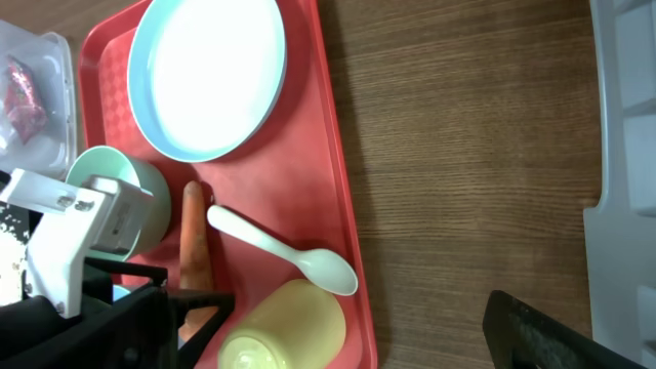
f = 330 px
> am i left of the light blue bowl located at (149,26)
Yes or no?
No
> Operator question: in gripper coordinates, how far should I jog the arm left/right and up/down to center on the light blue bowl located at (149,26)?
It's 18.1 cm to the left and 7.8 cm up.
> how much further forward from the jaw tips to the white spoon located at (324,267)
About 14.3 cm.
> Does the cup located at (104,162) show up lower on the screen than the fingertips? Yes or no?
No.
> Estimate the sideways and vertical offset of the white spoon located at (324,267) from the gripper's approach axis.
In the gripper frame, pointing the fingers straight at the white spoon located at (324,267) calls for a shift of 0.1 cm to the left and 10.0 cm down.
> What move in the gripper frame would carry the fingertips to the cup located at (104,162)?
In the end effector's frame, the offset from the fingertips to the cup located at (104,162) is 22.6 cm to the left, 4.9 cm down and 24.1 cm forward.
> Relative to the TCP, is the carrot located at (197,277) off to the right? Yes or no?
No
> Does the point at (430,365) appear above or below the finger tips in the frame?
The point at (430,365) appears below the finger tips in the frame.
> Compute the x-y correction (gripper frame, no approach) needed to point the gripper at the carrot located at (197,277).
To center the carrot located at (197,277) on the tool axis, the gripper moves 11.5 cm to the left and 12.9 cm down.
